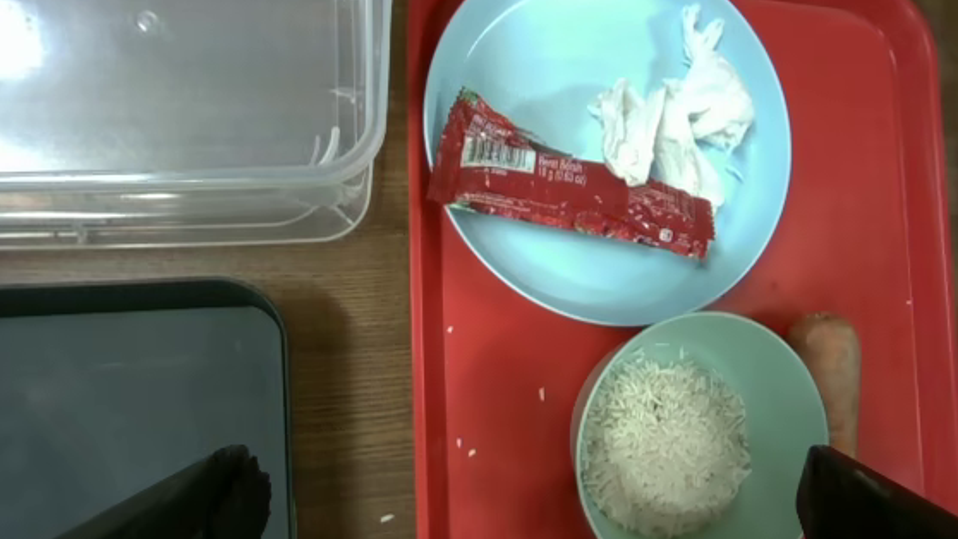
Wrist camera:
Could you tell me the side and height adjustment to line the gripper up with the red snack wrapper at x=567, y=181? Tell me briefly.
1.6 cm to the right and 0.3 cm up.
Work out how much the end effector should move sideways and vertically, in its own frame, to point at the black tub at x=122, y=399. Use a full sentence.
Move the gripper 16.8 cm to the left and 7.3 cm down.
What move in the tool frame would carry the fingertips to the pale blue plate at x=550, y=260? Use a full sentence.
Move the gripper 0.9 cm to the right, 3.7 cm down and 17.2 cm forward.
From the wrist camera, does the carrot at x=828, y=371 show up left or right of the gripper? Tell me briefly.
It's right for the carrot at x=828, y=371.
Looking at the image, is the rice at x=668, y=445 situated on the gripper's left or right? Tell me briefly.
My answer: right.
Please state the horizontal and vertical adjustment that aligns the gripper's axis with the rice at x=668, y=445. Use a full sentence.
Move the gripper 6.5 cm to the right and 11.4 cm down.
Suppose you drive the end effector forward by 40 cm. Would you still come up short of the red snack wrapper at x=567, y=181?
No.
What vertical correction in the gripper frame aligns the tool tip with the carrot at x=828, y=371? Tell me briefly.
Go 8.8 cm down.
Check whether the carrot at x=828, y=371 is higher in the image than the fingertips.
Yes.
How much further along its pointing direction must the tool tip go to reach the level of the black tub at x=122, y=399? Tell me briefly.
11.1 cm more.
